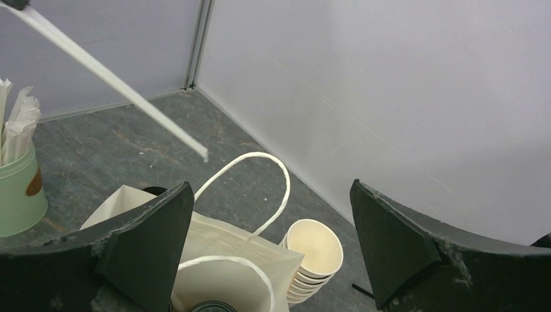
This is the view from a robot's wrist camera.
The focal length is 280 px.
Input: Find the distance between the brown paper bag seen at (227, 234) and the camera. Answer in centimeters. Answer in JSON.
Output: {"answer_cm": 31.5}
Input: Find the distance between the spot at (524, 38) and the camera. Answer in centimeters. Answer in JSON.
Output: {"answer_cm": 47.8}
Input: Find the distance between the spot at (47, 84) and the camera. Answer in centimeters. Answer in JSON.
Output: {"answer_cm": 67.5}
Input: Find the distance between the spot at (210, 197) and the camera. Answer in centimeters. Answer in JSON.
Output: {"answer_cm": 65.9}
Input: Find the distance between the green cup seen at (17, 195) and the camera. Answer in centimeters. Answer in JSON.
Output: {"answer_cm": 41.8}
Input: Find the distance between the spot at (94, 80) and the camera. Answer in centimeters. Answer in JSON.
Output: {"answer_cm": 75.2}
